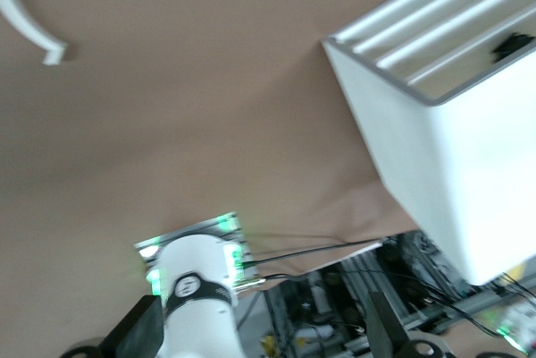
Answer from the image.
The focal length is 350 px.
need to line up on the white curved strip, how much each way Left by 11.2 inches / up by 7.6 inches
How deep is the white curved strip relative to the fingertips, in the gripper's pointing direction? Roughly 10.7 inches
